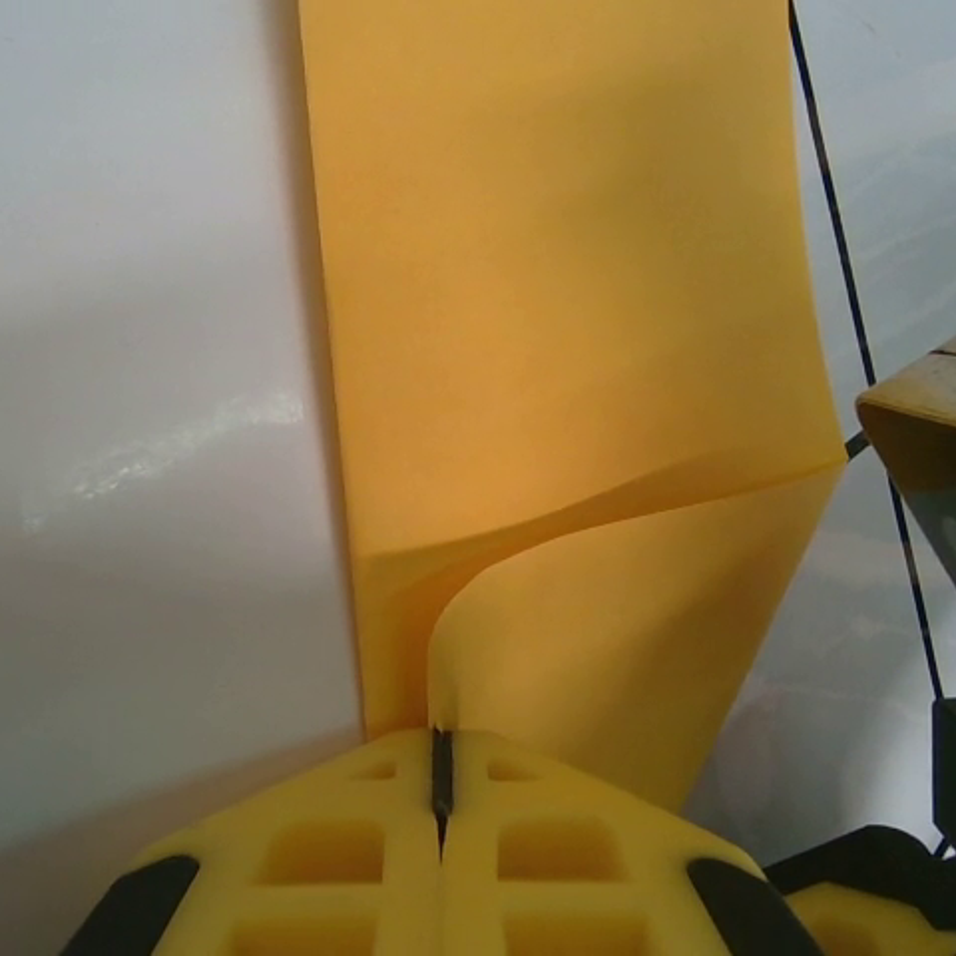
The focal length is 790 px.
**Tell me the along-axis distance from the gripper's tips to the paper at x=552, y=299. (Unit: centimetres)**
3.8 cm

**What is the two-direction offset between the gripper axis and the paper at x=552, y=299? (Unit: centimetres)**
1.5 cm to the right and 4.7 cm up

